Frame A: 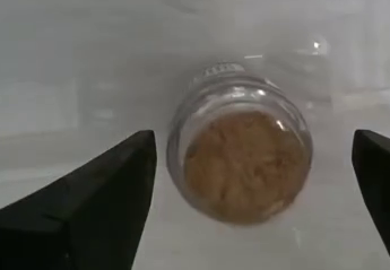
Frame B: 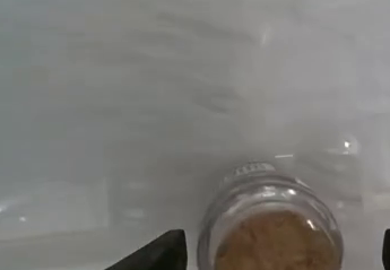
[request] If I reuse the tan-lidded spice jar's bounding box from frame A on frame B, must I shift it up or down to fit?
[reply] Down.
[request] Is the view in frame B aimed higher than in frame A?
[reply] Yes.
